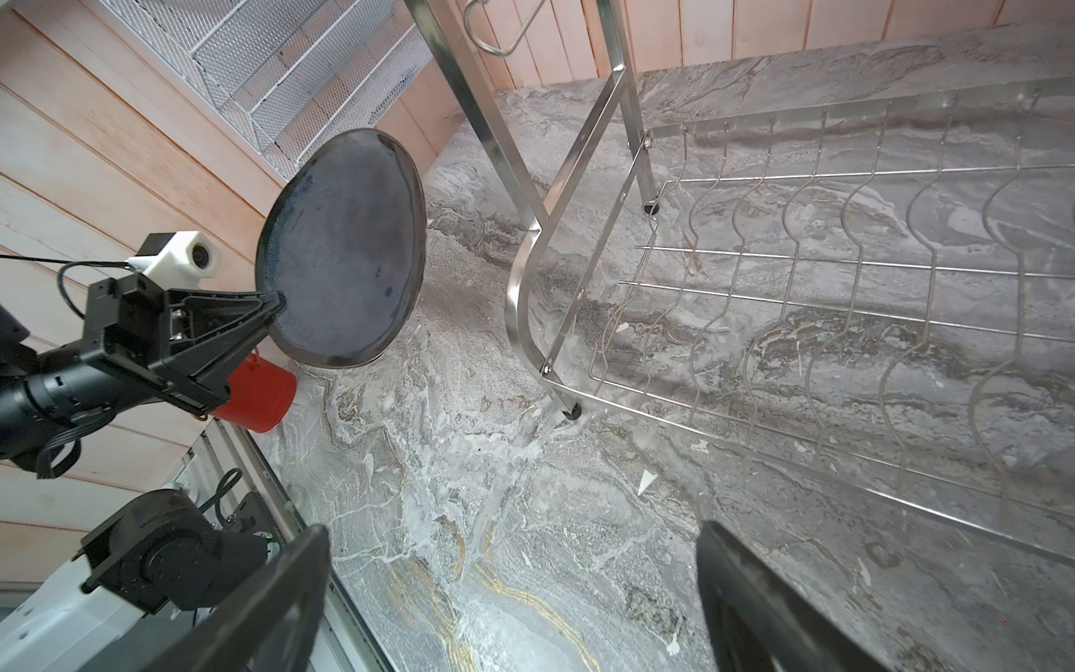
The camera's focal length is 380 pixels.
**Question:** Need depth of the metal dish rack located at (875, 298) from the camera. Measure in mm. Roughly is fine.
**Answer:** 277

